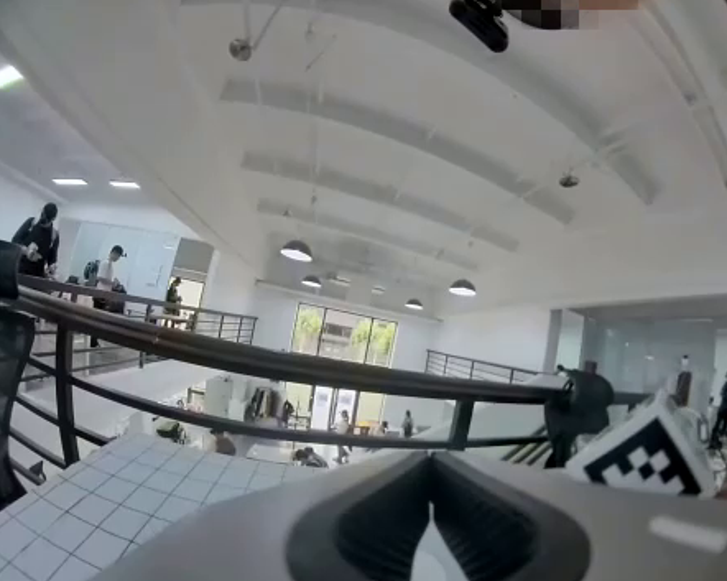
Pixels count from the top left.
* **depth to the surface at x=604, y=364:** 3.20 meters
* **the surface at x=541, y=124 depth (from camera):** 2.16 meters
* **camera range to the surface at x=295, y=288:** 6.58 meters
